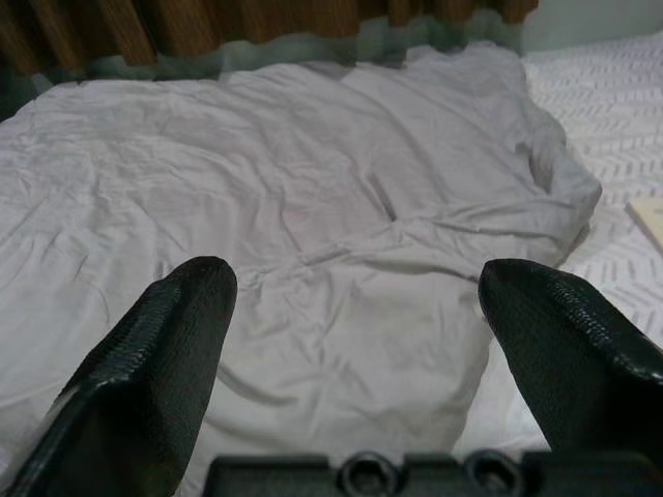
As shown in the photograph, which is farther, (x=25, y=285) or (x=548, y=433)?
(x=25, y=285)

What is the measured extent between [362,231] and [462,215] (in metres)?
0.125

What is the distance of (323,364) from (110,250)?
386 millimetres

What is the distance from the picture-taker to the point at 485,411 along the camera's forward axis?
354 millimetres

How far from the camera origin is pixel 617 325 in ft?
0.217

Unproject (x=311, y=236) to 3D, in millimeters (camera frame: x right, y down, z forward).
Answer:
(-26, -11, 553)

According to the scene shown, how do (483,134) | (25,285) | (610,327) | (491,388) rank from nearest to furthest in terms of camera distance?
(610,327)
(491,388)
(25,285)
(483,134)

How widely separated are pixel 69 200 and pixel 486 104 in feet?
2.412

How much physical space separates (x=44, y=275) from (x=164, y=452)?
59.1 centimetres

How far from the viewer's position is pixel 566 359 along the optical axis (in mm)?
70

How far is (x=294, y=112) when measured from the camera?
0.873 metres

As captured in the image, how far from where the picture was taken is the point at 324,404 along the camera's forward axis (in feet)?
1.067

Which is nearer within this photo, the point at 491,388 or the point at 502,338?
the point at 502,338

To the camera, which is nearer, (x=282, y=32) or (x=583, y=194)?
(x=583, y=194)

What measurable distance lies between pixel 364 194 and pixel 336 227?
7.9 cm

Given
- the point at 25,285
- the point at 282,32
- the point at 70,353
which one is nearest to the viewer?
the point at 70,353

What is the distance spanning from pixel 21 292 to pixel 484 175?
621 mm

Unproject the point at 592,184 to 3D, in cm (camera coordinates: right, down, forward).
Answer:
(30.7, -7.1, 49.5)

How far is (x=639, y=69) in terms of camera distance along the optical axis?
848 millimetres

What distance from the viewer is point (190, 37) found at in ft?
3.269

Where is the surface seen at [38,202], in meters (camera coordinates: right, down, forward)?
(-0.484, -0.070, 0.698)

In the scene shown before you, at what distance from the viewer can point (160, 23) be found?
0.996m

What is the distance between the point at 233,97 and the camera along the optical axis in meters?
0.976
